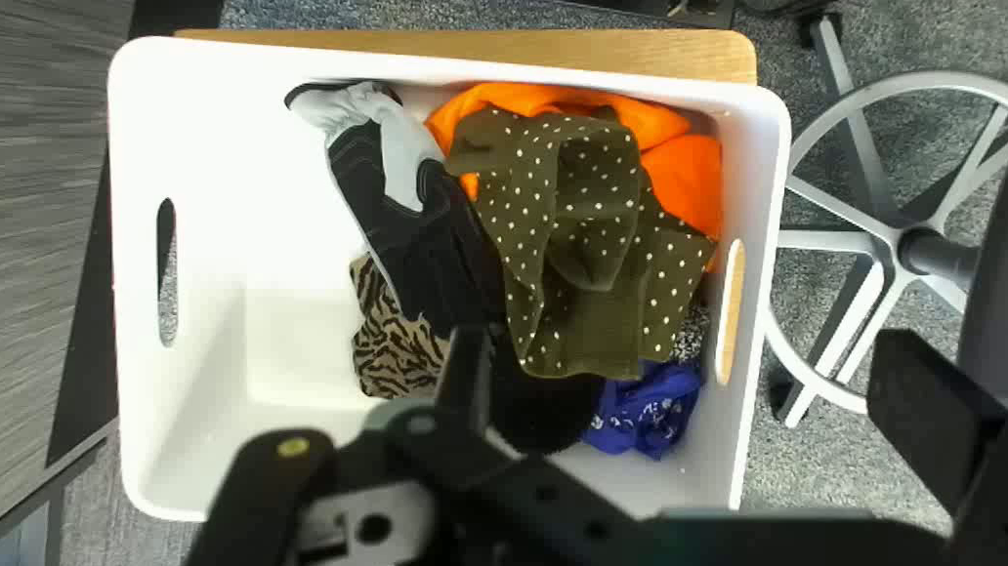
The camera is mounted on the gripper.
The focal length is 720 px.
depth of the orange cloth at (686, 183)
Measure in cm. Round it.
I'd estimate 51 cm.
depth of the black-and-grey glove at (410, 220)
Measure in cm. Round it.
I'd estimate 53 cm.
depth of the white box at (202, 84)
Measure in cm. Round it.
I'd estimate 46 cm.
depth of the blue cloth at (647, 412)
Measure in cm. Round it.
I'd estimate 54 cm.
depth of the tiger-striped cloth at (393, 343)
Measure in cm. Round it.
I'd estimate 56 cm.
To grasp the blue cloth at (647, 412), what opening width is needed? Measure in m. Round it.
Roughly 0.07 m.
